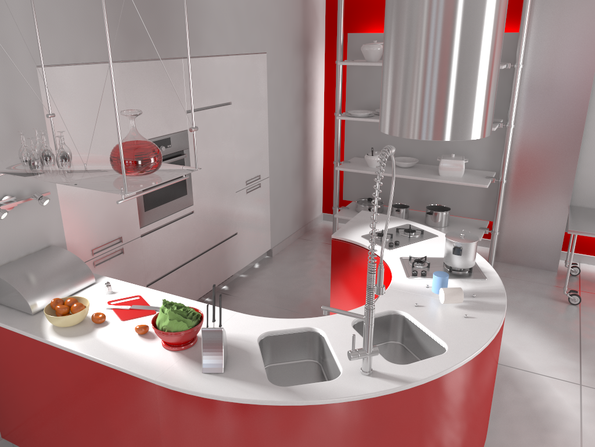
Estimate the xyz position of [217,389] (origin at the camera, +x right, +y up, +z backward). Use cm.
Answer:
(-32, -65, -202)

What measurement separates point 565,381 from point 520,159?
221 cm

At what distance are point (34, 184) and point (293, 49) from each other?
3135 millimetres

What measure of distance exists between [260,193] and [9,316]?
2.77 m

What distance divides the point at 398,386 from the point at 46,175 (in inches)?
66.7

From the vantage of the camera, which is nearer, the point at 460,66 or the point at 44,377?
the point at 44,377

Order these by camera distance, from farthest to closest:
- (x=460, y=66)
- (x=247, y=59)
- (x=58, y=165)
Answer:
(x=247, y=59), (x=460, y=66), (x=58, y=165)

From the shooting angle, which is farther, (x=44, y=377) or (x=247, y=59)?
(x=247, y=59)

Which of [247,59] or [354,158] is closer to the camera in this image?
[247,59]

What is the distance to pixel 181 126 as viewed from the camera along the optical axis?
150 inches

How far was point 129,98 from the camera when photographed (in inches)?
131

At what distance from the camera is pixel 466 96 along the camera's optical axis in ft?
8.80

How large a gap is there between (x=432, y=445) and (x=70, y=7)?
9.47ft

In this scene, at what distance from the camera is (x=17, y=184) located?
2.71 meters

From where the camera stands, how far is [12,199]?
269cm

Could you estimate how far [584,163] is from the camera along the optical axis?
15.4 ft

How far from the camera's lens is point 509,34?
4659 millimetres

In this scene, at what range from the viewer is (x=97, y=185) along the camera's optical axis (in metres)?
2.04

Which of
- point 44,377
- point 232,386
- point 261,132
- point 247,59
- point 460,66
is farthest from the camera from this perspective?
point 261,132

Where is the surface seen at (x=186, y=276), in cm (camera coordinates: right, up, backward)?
(-90, -42, -415)

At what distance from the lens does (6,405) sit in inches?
107

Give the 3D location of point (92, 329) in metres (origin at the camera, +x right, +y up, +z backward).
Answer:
(-0.97, -0.50, -2.44)

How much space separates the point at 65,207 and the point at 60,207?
0.13ft
